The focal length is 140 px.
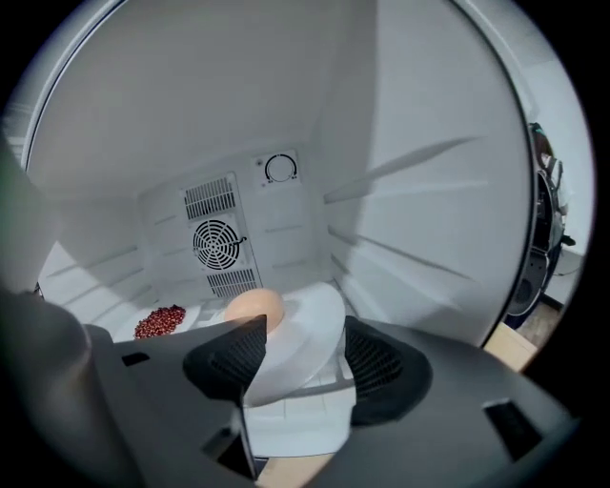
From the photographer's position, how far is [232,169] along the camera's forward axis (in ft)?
0.598

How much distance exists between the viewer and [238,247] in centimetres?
20.9

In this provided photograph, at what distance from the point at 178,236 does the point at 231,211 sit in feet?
0.363

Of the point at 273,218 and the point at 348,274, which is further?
the point at 273,218

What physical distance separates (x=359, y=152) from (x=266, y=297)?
0.410 ft

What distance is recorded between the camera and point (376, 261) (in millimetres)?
87

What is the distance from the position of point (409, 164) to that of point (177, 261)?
1.053ft

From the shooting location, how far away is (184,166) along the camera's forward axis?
16.5cm

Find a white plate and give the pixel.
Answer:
[311,319]

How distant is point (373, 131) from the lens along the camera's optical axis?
0.187 ft

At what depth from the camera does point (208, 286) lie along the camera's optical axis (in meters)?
0.225

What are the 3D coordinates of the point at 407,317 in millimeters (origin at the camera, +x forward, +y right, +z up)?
(62, 54, -39)

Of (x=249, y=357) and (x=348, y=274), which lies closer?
(x=249, y=357)

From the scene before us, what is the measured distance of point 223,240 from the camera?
0.665ft

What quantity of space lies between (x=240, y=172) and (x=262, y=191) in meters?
0.044

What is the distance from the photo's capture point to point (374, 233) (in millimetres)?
83

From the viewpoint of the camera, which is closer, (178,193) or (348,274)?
(348,274)

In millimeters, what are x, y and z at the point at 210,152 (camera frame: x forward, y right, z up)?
(159, -134, 132)
